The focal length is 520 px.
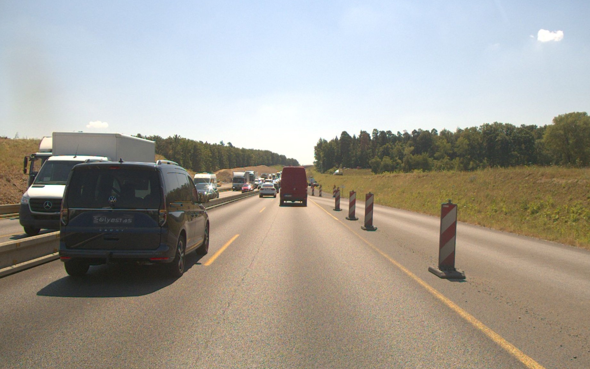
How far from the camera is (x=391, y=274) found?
884 centimetres

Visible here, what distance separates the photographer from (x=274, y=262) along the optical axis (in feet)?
33.1

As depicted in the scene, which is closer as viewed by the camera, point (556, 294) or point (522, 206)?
point (556, 294)

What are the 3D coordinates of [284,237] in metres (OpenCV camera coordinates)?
(-0.29, 1.42, 14.70)

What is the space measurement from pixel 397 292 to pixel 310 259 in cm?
339

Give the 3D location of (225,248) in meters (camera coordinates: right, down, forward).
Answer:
(-1.63, 1.42, 12.06)

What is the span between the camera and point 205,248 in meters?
11.6

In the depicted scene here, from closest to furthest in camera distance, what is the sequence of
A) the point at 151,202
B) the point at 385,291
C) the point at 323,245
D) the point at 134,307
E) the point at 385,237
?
the point at 134,307, the point at 151,202, the point at 385,291, the point at 323,245, the point at 385,237

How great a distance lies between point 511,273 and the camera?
29.8 feet

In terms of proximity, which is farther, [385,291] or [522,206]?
[522,206]

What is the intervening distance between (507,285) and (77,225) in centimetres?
635

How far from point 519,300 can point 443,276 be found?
5.84 feet

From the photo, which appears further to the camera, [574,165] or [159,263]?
[574,165]

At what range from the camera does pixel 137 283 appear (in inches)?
306

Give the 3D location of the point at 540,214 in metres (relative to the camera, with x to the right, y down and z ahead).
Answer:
(11.13, 1.28, 23.28)

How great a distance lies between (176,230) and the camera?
25.8 ft

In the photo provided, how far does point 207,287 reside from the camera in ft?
24.7

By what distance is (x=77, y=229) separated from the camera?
689 centimetres

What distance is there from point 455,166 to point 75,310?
41799 millimetres

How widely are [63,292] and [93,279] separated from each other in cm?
106

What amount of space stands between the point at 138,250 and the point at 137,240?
0.14 metres

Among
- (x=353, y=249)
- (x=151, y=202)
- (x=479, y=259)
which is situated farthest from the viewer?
(x=353, y=249)

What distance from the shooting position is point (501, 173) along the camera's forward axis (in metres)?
33.8
